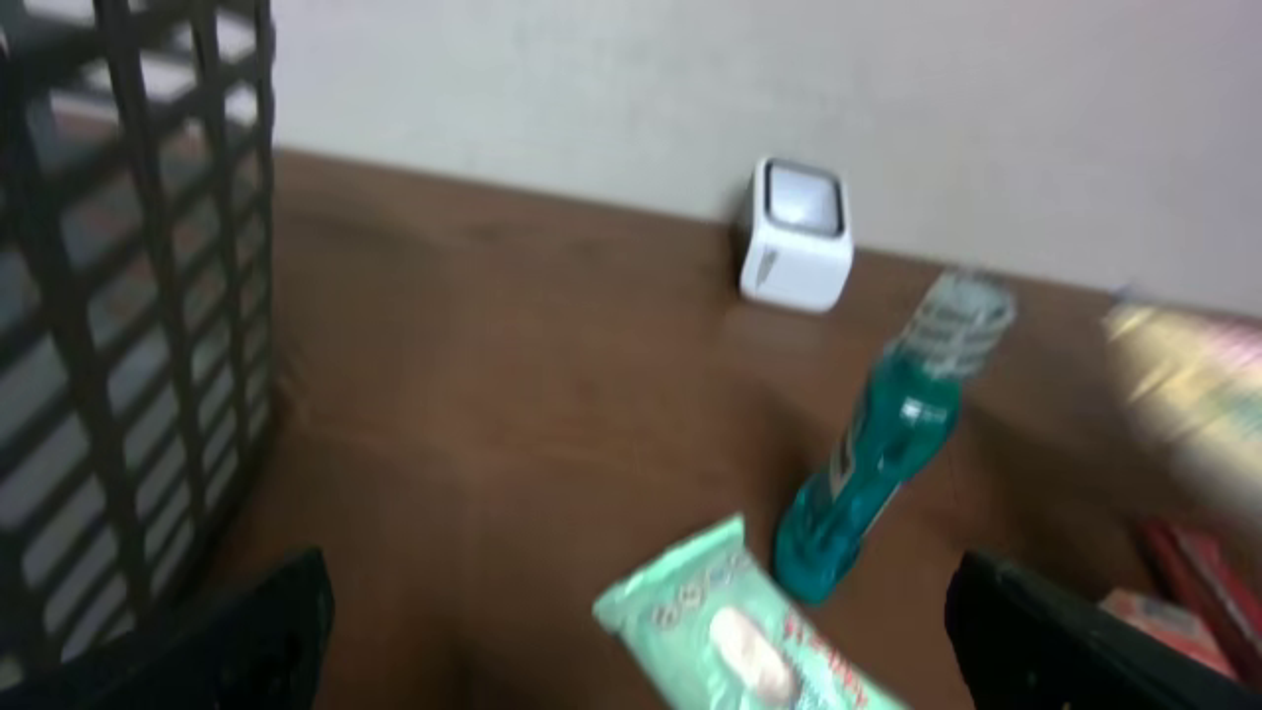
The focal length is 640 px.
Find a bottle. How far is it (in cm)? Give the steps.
Position in the image: (896, 436)
Endpoints: (854, 414), (930, 460)
Size in the image = sqrt((930 - 854)**2 + (460 - 414)**2) = 89 px
True size ~ 3.6 cm
Distance = focal length * true size / size in the image = 640 * 3.6 / 89 = 25.9 cm
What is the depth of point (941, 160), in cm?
64.4
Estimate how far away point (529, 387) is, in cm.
40.9
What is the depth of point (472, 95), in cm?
57.1
